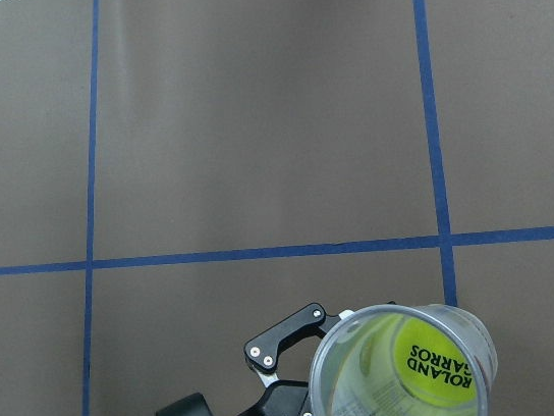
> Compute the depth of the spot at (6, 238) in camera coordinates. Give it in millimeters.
It's 621 mm away.
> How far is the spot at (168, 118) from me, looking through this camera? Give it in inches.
It's roughly 21.2 in from the lens.
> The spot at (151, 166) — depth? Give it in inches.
Approximately 21.2 in.
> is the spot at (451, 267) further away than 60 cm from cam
Nope
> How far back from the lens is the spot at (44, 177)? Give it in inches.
Roughly 23.9 in.
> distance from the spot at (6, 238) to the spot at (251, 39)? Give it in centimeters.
That's roughly 41.5 cm.
